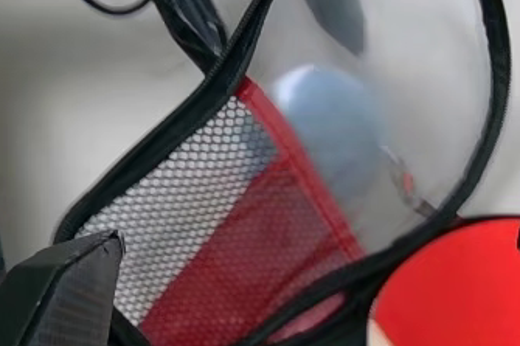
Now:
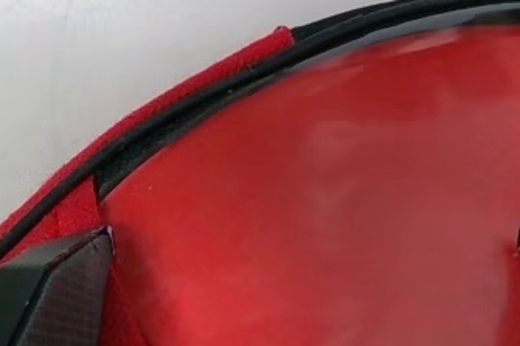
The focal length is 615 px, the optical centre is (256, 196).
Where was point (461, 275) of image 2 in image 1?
[486, 311]
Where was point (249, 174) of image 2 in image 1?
[416, 269]
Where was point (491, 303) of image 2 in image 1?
[495, 321]
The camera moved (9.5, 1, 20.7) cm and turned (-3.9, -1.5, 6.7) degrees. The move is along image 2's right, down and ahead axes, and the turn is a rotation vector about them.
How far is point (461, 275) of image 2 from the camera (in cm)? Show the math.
In image 1: (486, 311)
Lens distortion: small
Corrected for the turn = (486, 311) rotated by (3.9, 1.5, -6.7) degrees = (512, 241)
Disparity in x = 512 − 461 = 51 px
Pixels from centre = 512 − 256 = 256 px
Depth = (focal length × move right − pixels from centre × move ahead) ÷ disparity = (615 × 9.5 − 256 × 20.7) ÷ 51 = (5842.5 − 5299.2) ÷ 51 = 543.3 ÷ 51 = 10.7 cm
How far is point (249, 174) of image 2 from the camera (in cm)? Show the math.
In image 1: (416, 269)
Lens distortion: small
Corrected for the turn = (416, 269) rotated by (3.9, 1.5, -6.7) degrees = (438, 207)
Disparity in x = 438 − 249 = 189 px
Pixels from centre = 438 − 256 = 182 px
Depth = (focal length × move right − pixels from centre × move ahead) ÷ disparity = (615 × 9.5 − 182 × 20.7) ÷ 189 = (5842.5 − 3767.4) ÷ 189 = 2075.1 ÷ 189 = 11.0 cm
